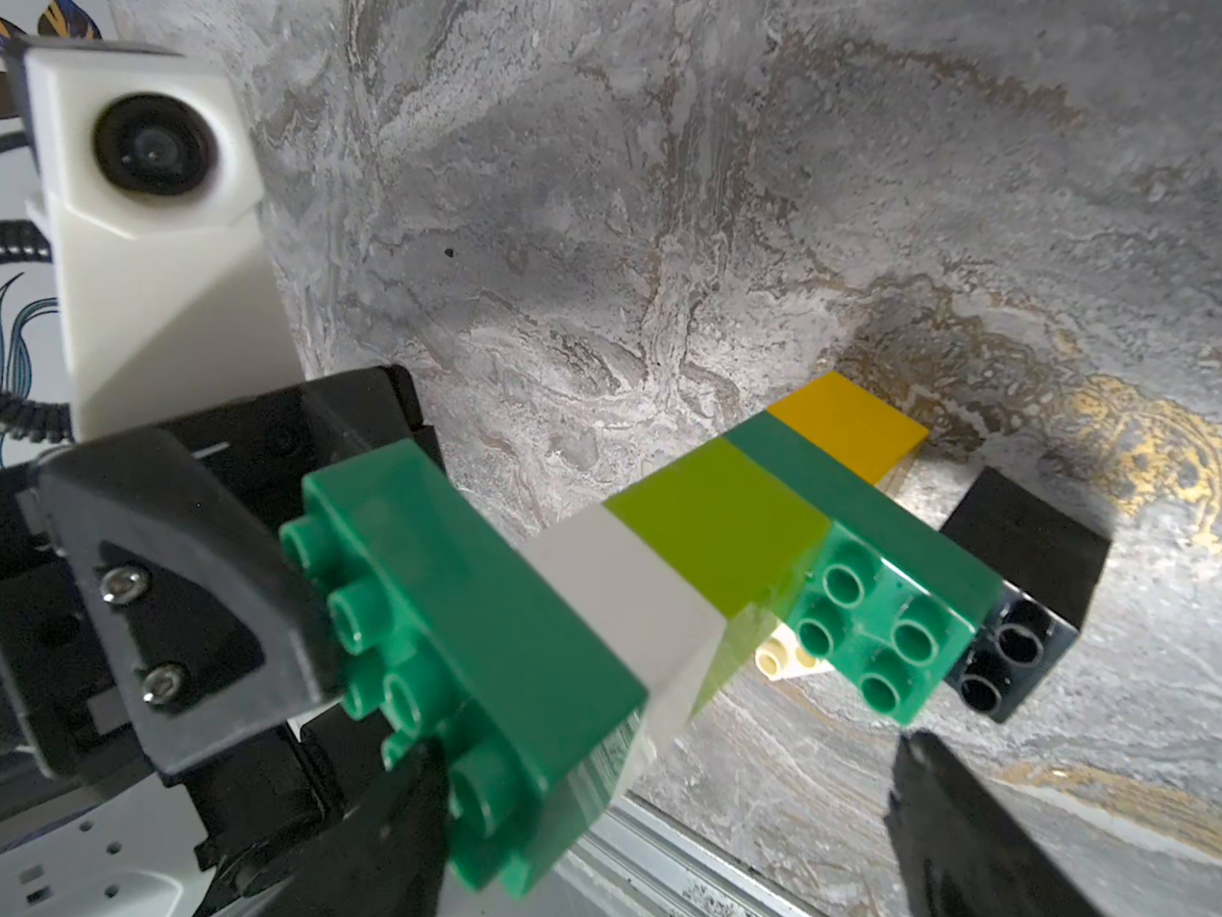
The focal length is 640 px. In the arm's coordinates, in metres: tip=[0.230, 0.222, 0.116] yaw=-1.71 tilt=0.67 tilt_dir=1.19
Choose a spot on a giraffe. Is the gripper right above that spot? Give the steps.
Giraffe: pixel (726, 521)
Where the gripper would land: (836, 605)
Offset right in the image ≈ -0.017 m
Offset up in the image ≈ 0.020 m
Image right, in the arm's axes = (cos(yaw), sin(yaw)) = (cos(-1.71), sin(-1.71)) = (-0.139, -0.990)
Image up, in the arm's axes = (-sin(yaw), cos(yaw)) = (0.990, -0.139)
Move = offset right × image right + offset up × image up = -0.017 × (-0.139, -0.990) + 0.020 × (0.990, -0.139) = (0.022, 0.014) m
Goal = tip + move = (0.230, 0.222) + (0.022, 0.014) = (0.252, 0.236) m
Length of the move = √(0.022² + 0.014²) = 0.026 m
Lined up (within 0.02 m)? 0.026 ≥ 0.02, so no
